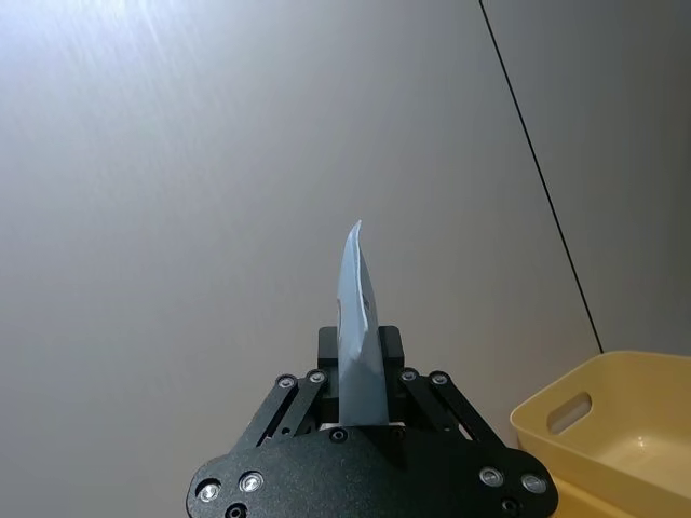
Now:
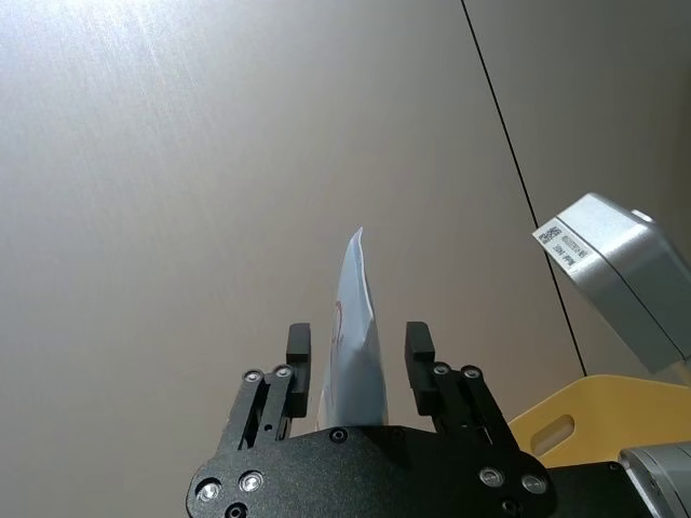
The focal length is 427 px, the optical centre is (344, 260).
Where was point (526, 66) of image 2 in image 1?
[535, 37]
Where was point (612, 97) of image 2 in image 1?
[624, 68]
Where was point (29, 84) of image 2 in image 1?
[28, 65]
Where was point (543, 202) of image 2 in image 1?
[555, 177]
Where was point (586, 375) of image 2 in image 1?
[602, 351]
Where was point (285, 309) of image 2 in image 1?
[295, 290]
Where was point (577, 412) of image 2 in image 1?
[593, 390]
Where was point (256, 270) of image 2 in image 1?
[265, 251]
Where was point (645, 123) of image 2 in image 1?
[658, 94]
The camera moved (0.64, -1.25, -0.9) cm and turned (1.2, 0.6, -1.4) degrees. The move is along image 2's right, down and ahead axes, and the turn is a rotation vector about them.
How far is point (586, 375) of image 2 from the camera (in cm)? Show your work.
In image 1: (602, 351)
Lens distortion: small
Corrected for the turn = (602, 351) rotated by (-1.2, -0.6, 1.4) degrees = (595, 366)
Shift in x = 595 - 586 = 9 px, too small to triangulate
Estimated depth ~ 57.8 cm
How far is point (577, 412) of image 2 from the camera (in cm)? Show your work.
In image 1: (593, 390)
Lens distortion: small
Corrected for the turn = (593, 390) rotated by (-1.2, -0.6, 1.4) degrees = (585, 405)
Shift in x = 585 - 577 = 8 px, too small to triangulate
Estimated depth ~ 55.9 cm
